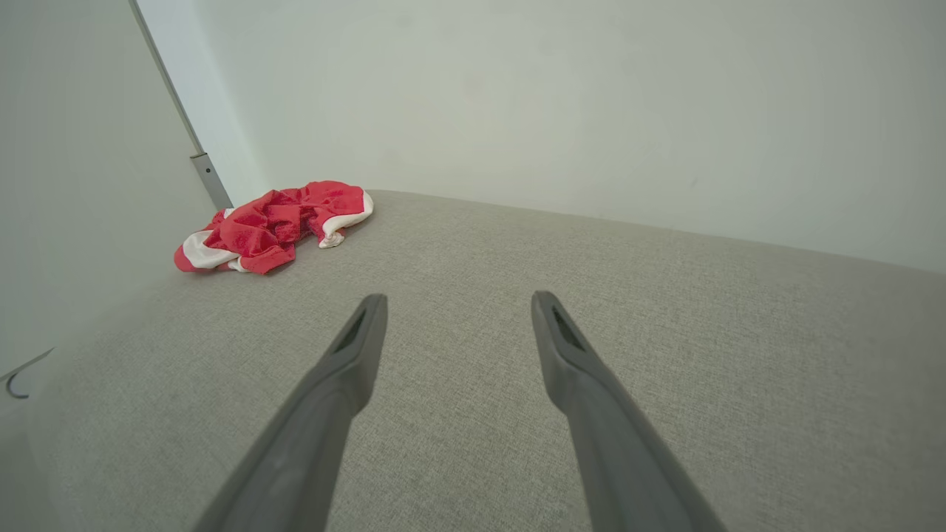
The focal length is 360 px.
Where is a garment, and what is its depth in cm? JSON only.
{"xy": [254, 231], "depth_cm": 37.2}
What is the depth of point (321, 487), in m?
0.065
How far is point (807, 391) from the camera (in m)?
0.186
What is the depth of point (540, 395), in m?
0.208
